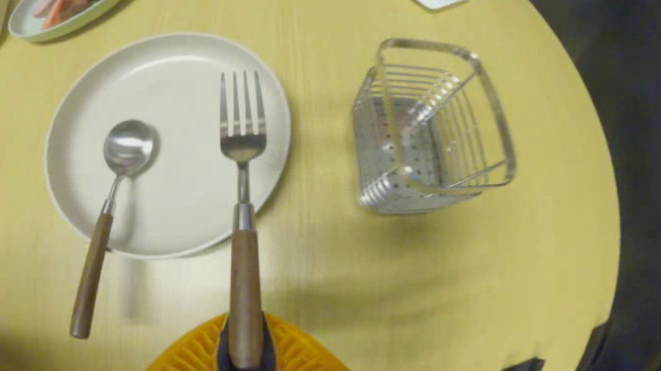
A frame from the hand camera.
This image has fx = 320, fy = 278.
### In this picture, how far from the camera is the plain cream-white round plate @ (174, 94) in cm? Round it. Answer in JSON.
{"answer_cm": 25}

### Pick the farther one: the spot at pixel (491, 61) or the spot at pixel (35, 274). Answer in JSON.
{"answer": "spot at pixel (491, 61)"}

### From this vantage point, how far off is the round table @ (7, 224) in cm? Round it. Answer in JSON.
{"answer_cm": 19}

### Give the 3D distance separating the round table @ (7, 224) and the plain cream-white round plate @ (174, 94). (Unit: cm) Round it. Answer in JSON.
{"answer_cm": 22}

